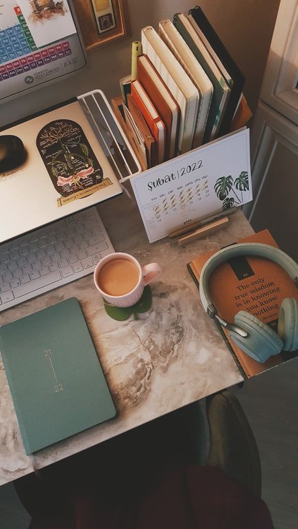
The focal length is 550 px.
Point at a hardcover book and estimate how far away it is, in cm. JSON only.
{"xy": [226, 63], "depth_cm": 78.4}
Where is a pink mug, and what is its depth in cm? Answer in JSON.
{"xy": [123, 278], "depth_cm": 87.1}
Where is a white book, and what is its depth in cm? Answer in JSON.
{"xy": [192, 73], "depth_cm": 78.8}
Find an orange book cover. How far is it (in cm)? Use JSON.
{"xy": [150, 118], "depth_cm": 80.3}
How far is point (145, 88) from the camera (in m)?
0.83
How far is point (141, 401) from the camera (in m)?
0.86
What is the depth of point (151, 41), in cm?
80.1
